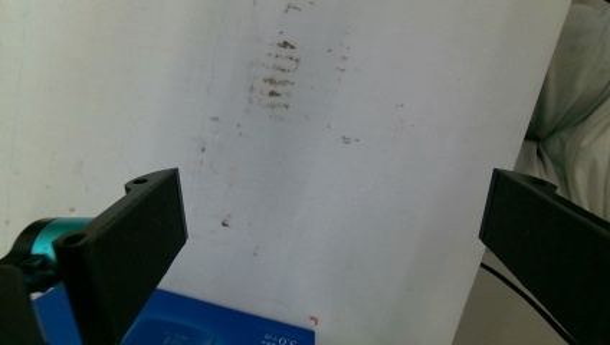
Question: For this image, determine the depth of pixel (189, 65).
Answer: Somewhere near 29.0 cm.

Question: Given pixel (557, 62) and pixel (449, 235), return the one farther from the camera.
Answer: The farther one is pixel (557, 62).

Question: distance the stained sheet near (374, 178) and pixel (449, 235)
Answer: roughly 9.4 cm

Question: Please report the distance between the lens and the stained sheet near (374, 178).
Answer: 30.2 cm or so.

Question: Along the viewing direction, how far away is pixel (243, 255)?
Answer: About 31.5 cm from the camera.

